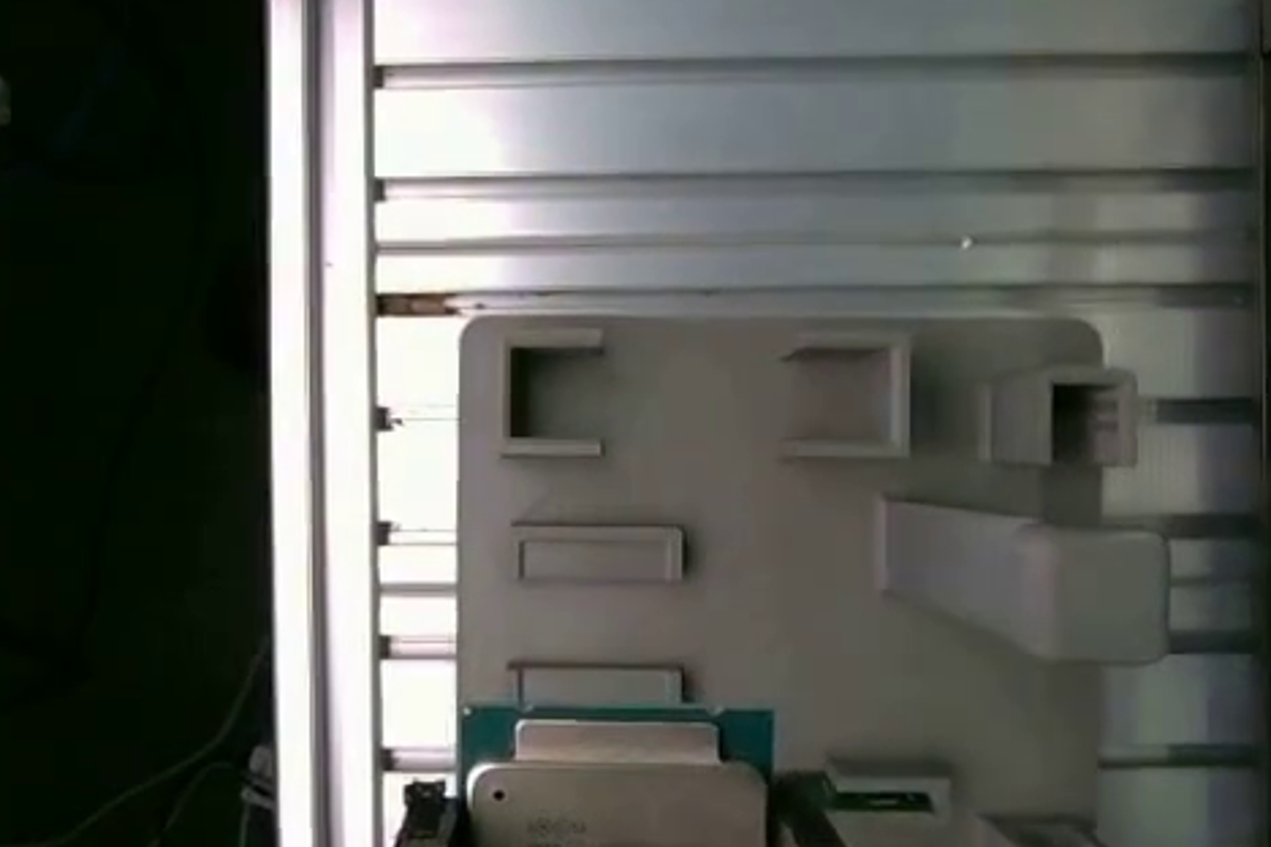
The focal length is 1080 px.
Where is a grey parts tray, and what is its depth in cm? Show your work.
Location: (832, 519)
Endpoints: (813, 321), (813, 766)
Size in pixels = 766 − 321 = 445 px
Physical size ≈ 15.1 cm
Distance from the camera = focal length × physical size ÷ size in pixels = 1080 × 15.1 ÷ 445 = 36.6 cm
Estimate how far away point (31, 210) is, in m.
1.208
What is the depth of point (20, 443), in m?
1.212
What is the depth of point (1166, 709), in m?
0.367
